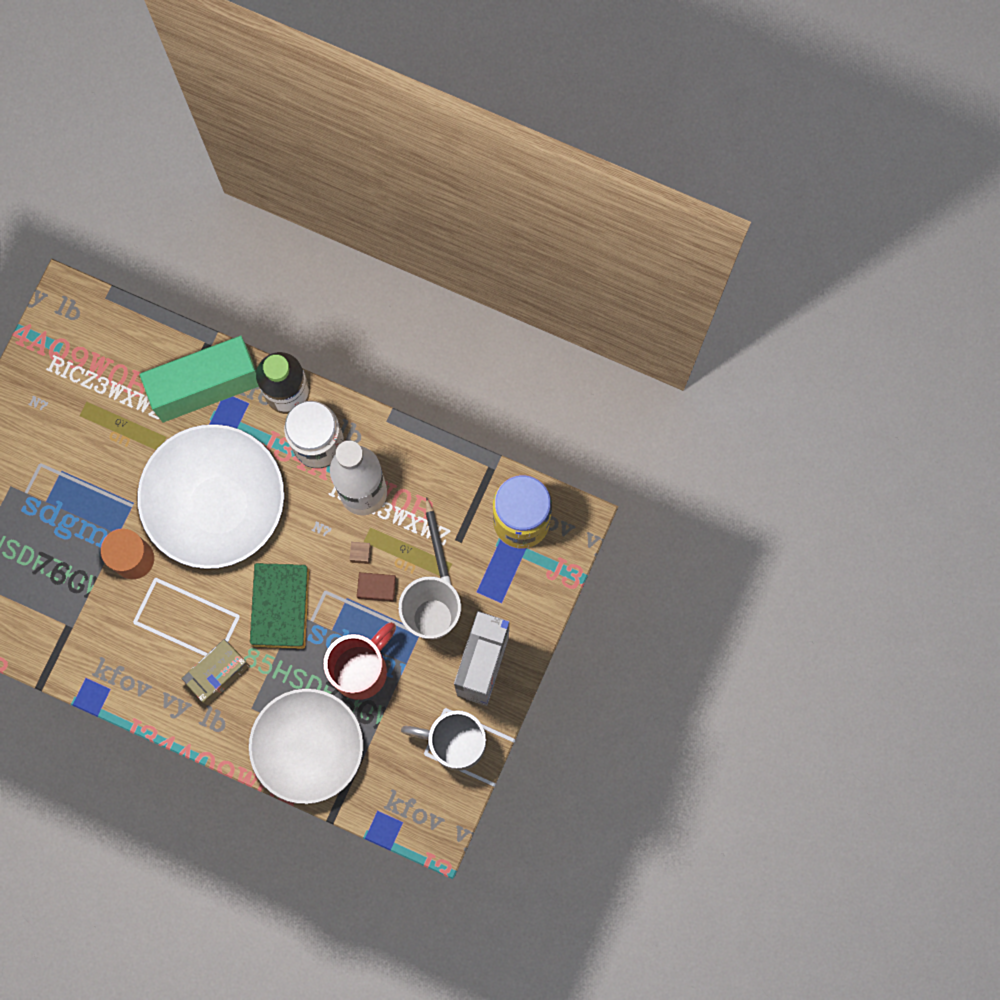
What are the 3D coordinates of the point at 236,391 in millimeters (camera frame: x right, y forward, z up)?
(-332, 2381, 137)

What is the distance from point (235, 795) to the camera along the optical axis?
2910 mm

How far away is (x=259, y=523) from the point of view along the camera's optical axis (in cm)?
235.0

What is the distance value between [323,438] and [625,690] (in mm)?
863

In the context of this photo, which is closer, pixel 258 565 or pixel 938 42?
pixel 258 565

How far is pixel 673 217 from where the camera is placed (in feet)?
7.59

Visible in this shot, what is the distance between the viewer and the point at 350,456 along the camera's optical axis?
84.53 inches

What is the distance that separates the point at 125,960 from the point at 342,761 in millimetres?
777

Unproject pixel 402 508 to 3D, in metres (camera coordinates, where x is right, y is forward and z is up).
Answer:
(-0.122, 2.371, -0.011)

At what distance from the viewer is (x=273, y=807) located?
2.91 m

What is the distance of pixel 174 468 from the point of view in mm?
2354

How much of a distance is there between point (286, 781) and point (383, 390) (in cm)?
90.2

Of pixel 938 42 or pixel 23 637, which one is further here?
pixel 938 42

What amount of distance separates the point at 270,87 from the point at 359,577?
67.7cm

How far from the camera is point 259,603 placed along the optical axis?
7.607 feet

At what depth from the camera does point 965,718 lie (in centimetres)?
293.3

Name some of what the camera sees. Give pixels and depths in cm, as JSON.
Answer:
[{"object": "bowl", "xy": [305, 746], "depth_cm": 231.2}]

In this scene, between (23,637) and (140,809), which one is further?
(140,809)
